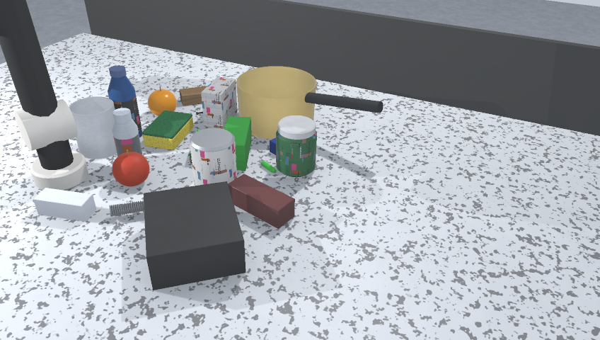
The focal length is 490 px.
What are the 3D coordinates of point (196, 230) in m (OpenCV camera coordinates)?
(-0.145, 0.085, 0.683)

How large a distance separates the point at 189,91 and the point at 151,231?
0.542 metres

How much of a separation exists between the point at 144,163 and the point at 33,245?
0.707 feet

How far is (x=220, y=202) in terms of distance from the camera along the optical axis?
73.8 centimetres

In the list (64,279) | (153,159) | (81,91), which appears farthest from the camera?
(81,91)

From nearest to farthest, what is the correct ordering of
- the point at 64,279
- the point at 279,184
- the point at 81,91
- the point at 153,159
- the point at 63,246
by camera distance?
the point at 64,279 < the point at 63,246 < the point at 279,184 < the point at 153,159 < the point at 81,91

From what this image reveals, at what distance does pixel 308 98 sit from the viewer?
0.989 metres

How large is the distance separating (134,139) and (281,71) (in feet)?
1.250

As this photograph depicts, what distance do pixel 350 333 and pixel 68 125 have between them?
567 millimetres

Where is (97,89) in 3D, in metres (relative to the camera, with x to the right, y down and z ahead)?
(-0.497, -0.198, 1.203)

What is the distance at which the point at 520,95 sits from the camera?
114.1cm

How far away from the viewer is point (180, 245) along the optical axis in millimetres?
657

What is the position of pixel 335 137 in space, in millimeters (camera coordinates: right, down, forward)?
(74, -70, 1038)

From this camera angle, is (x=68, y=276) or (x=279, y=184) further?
(x=279, y=184)

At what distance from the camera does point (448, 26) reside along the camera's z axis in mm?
1133

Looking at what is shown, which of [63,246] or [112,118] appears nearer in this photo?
[63,246]

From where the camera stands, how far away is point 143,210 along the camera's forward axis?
2.616ft

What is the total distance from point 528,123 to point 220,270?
0.801 m

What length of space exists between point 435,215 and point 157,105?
0.624 meters

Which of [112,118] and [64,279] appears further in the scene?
[112,118]

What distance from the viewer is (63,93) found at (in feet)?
3.866

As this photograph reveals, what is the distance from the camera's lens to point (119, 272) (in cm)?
69.9

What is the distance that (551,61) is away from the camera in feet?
3.536
